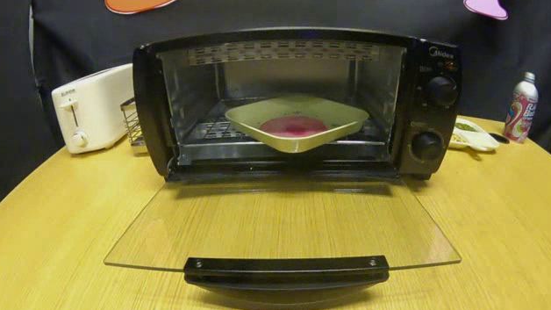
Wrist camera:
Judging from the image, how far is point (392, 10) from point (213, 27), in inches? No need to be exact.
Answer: 17
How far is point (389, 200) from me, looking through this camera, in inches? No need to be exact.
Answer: 10
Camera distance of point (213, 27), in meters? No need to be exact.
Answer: 0.60
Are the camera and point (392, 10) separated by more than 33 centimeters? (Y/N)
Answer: Y.
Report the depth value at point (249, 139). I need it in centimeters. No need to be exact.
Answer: 31
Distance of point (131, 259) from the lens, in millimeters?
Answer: 208
